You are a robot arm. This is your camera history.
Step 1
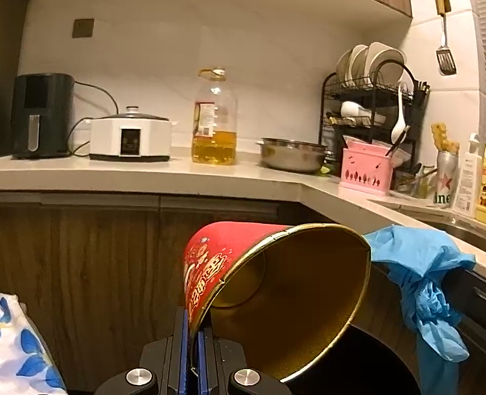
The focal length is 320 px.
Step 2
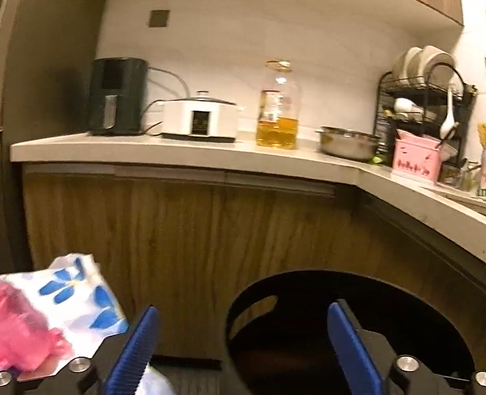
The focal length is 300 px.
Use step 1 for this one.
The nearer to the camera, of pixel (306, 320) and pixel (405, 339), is pixel (306, 320).
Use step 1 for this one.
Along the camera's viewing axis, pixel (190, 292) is 113 mm out.
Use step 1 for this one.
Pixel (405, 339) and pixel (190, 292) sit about 419 mm from each other.
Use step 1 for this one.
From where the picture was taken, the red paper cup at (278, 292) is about 159 mm away.
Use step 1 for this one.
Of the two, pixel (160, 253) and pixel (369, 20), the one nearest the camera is pixel (160, 253).
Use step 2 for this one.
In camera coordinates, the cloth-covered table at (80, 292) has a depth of 326 mm.
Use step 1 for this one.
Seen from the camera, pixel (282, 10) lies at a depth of 1231 mm.
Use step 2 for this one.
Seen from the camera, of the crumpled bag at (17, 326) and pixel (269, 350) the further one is pixel (269, 350).
